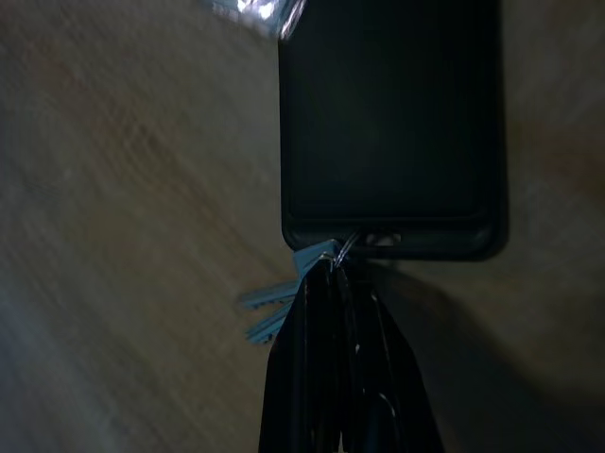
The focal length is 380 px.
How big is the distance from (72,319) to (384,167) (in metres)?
0.19

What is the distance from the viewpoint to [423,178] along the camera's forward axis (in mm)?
96

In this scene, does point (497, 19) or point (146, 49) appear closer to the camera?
point (497, 19)

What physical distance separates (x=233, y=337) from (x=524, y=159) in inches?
4.26

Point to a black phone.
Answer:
(392, 123)

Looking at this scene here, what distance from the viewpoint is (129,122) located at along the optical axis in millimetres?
162

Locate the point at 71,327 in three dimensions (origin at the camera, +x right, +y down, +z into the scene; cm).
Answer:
(-12.3, 5.2, 20.1)

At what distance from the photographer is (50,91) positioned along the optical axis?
0.19 metres

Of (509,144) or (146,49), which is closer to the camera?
(509,144)

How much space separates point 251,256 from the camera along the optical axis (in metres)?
0.13

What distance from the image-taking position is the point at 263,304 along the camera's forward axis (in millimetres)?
130

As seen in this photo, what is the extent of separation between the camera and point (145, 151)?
6.20 inches

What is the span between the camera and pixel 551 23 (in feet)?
0.27

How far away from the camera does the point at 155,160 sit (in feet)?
0.51

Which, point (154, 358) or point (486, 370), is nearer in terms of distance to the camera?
point (486, 370)

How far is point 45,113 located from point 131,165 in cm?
7.8

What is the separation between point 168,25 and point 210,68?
0.03 meters

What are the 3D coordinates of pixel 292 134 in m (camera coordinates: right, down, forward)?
(-0.003, -0.029, 0.115)
